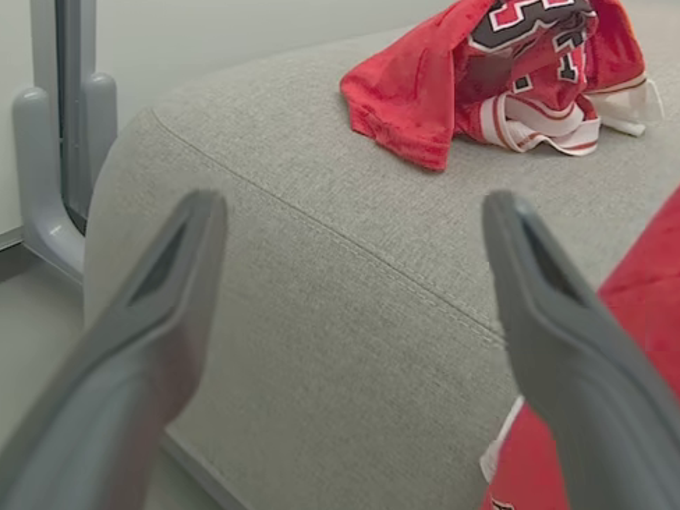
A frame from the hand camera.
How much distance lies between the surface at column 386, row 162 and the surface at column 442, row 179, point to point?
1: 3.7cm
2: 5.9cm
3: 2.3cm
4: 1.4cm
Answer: 1: 3.7cm
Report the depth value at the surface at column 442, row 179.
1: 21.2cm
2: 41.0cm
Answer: 2: 41.0cm
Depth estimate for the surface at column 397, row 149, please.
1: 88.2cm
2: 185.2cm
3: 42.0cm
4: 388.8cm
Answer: 3: 42.0cm
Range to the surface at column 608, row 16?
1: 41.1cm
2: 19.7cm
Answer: 1: 41.1cm
